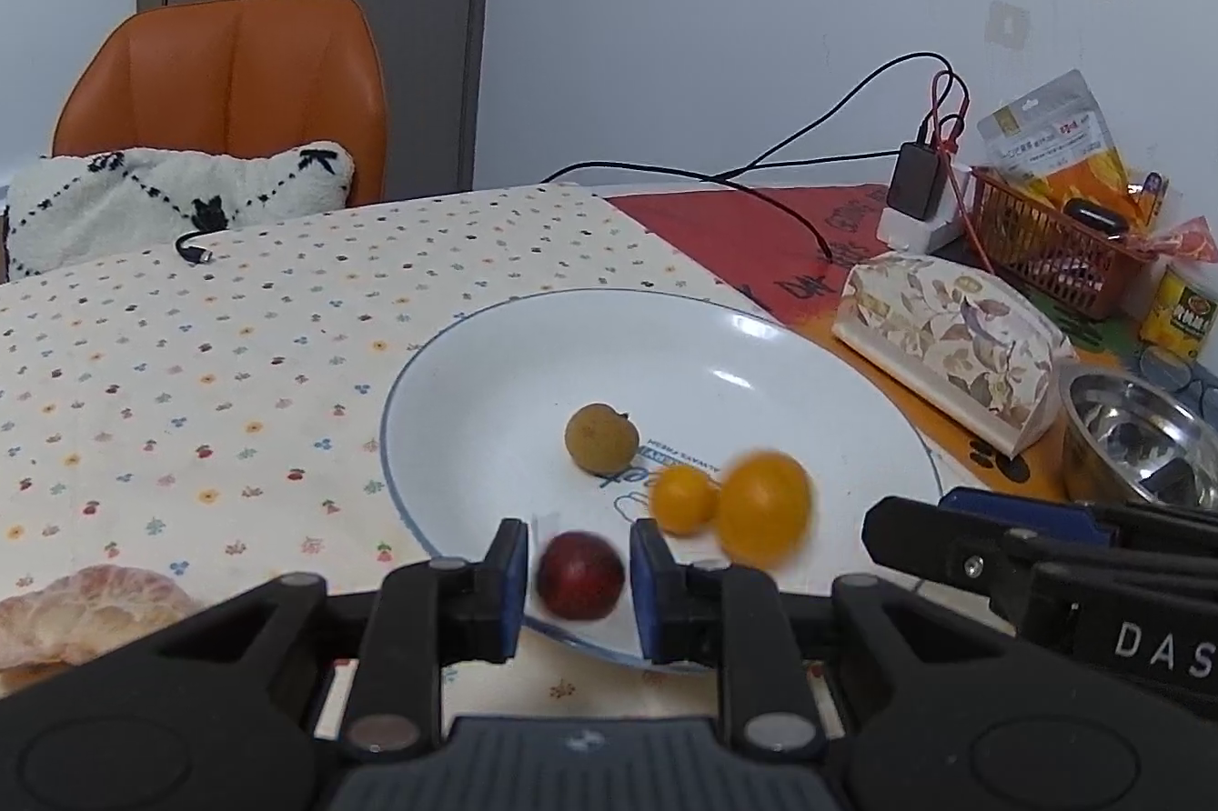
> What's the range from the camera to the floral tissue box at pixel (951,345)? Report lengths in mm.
About 335 millimeters
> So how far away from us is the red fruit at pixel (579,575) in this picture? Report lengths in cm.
About 14.0 centimeters
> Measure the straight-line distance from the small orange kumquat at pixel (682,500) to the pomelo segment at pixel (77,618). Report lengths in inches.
About 8.1 inches
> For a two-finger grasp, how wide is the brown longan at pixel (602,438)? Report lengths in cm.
About 2.9 centimeters
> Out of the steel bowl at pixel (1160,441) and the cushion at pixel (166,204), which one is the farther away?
The cushion
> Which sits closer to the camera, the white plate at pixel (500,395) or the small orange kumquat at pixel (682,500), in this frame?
The small orange kumquat
